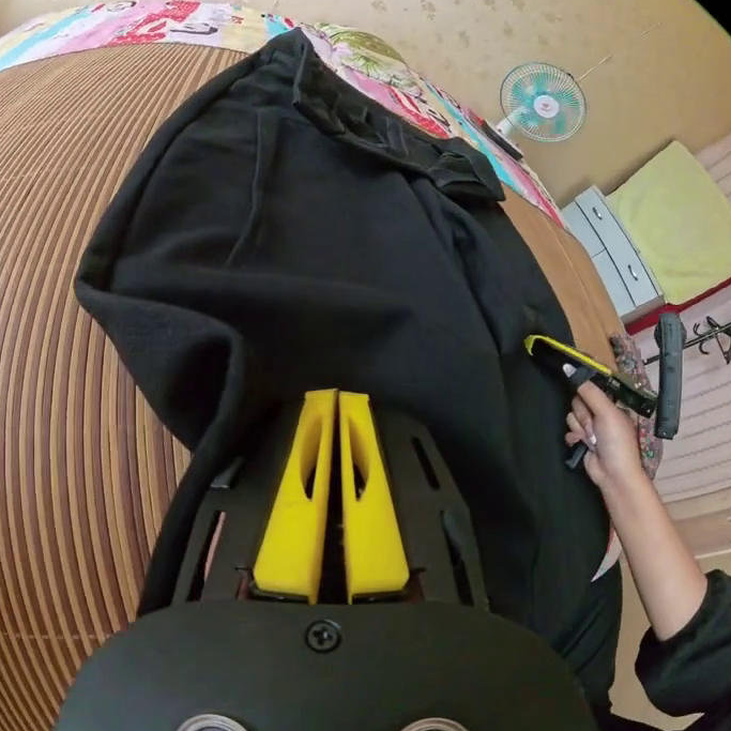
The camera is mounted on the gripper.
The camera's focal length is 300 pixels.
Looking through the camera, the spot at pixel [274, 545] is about 0.061 m away.
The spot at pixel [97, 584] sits 0.088 m from the camera.
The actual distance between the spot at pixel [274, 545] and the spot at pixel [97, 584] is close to 0.139 m.
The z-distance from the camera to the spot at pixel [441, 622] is 0.043 m.
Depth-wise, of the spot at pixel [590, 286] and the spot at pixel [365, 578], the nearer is the spot at pixel [365, 578].
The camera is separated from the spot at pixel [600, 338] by 0.785 m.
